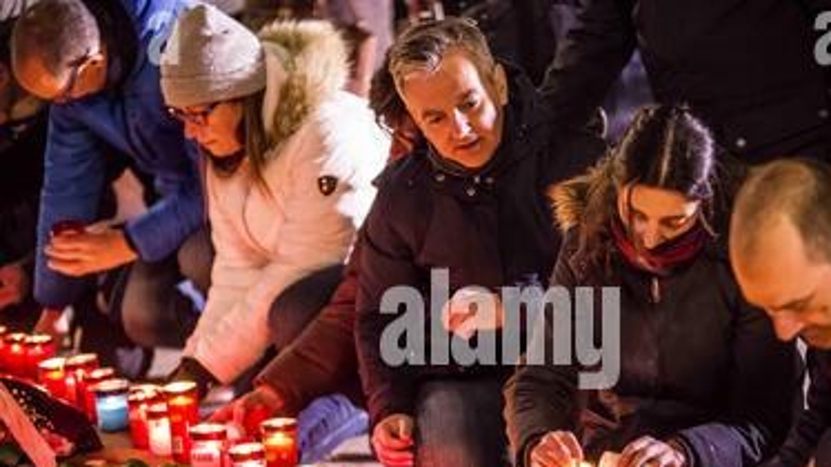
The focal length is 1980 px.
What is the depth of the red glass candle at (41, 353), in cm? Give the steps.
Edge pixels: (37, 334), (37, 379)
Real span ~ 14.6 cm
Span in pixels = 379 - 334 = 45 px
Distance from the camera = focal length * real span / span in pixels = 1980 * 14.6 / 45 = 642.4 cm
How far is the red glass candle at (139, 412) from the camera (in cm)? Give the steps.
Edge pixels: (146, 383), (134, 447)
Real span ~ 18.3 cm
Span in pixels = sqrt((146 - 134)**2 + (447 - 383)**2) = 65 px
Distance from the camera = focal length * real span / span in pixels = 1980 * 18.3 / 65 = 557.4 cm
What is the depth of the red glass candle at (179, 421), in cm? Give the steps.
Edge pixels: (174, 380), (187, 462)
Real span ~ 23.3 cm
Span in pixels = sqrt((187 - 174)**2 + (462 - 380)**2) = 83 px
Distance from the camera = focal length * real span / span in pixels = 1980 * 23.3 / 83 = 555.8 cm
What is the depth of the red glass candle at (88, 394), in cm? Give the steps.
Edge pixels: (110, 367), (87, 416)
Real span ~ 16.4 cm
Span in pixels = sqrt((110 - 87)**2 + (416 - 367)**2) = 54 px
Distance from the camera = focal length * real span / span in pixels = 1980 * 16.4 / 54 = 601.3 cm
